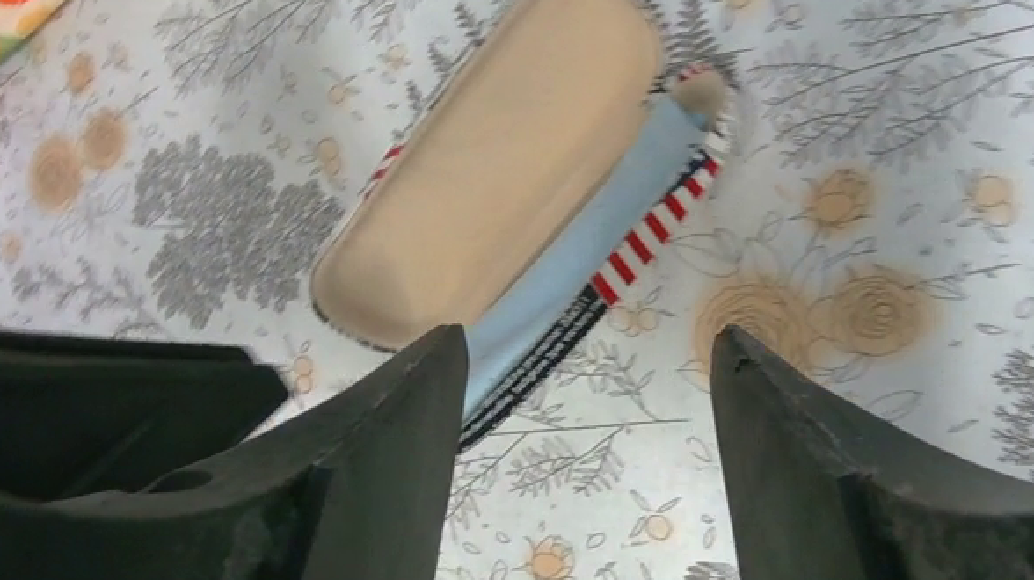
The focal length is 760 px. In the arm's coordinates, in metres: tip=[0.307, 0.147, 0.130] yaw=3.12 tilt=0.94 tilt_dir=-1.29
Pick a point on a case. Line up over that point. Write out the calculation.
Case: pixel (496, 171)
Spot straight below the gripper: (723, 304)
Error right in the picture ≈ -0.078 m
Error up in the picture ≈ 0.047 m
Picture right, in the arm's axes = (cos(yaw), sin(yaw)) = (cos(3.12), sin(3.12)) = (-1.000, 0.022)
Picture up, in the arm's axes = (-sin(yaw), cos(yaw)) = (-0.022, -1.000)
Move = error right * picture right + error up * picture up = -0.078 * (-1.000, 0.022) + 0.047 * (-0.022, -1.000) = (0.077, -0.049) m
New position = tip + move = (0.307, 0.147) + (0.077, -0.049) = (0.384, 0.098) m
Distance to move = sqrt(0.077^2 + (-0.049)^2) = 0.091 m
Already lined up (within 0.02 m)? 0.091 >= 0.02, so no
